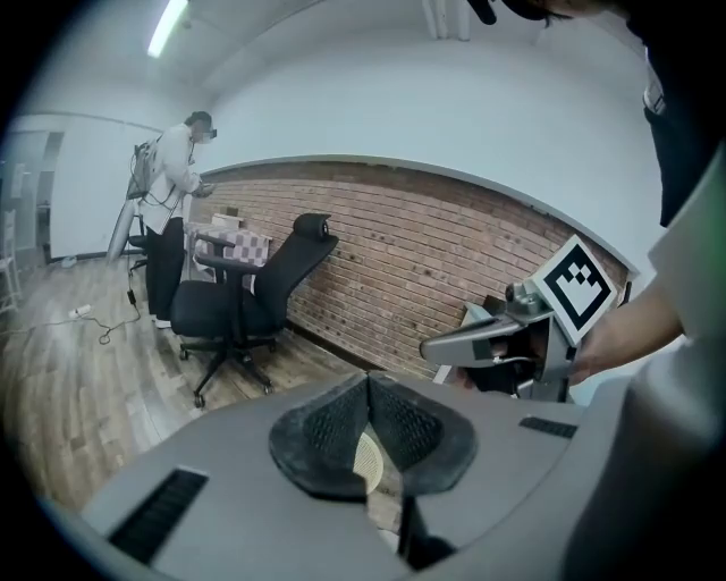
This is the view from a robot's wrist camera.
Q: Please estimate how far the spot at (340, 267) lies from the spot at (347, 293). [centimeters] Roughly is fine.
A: 19 centimeters
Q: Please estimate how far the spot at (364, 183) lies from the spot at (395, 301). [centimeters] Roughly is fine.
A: 82 centimeters
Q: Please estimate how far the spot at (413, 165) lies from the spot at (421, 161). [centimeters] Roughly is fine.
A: 6 centimeters
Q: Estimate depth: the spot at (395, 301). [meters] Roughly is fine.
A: 1.10 meters
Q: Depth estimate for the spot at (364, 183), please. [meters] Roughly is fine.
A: 1.06 meters
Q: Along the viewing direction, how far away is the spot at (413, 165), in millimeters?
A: 845 millimeters
